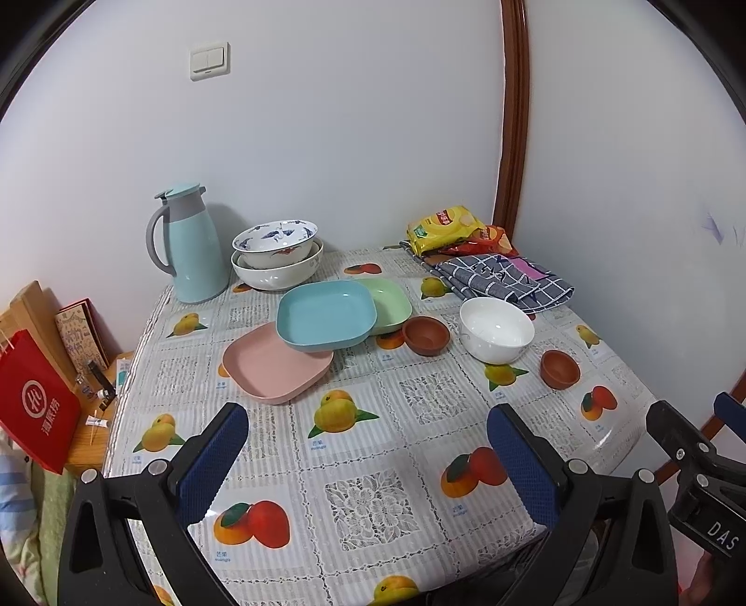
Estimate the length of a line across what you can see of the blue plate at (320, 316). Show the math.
Actual span ≈ 14.4 cm
Edges: (276, 321), (375, 310)
Span in pixels = sqrt((375 - 276)^2 + (321 - 310)^2) = 100 px
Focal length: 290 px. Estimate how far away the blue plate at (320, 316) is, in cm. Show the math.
Distance = focal length * actual span / span in pixels = 290 * 14.4 / 100 = 41.8 cm
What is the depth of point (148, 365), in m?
0.377
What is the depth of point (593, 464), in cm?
25.4
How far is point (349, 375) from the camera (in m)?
0.390
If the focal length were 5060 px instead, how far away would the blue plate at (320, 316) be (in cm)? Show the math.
Distance = focal length * actual span / span in pixels = 5060 * 14.4 / 100 = 728.6 cm
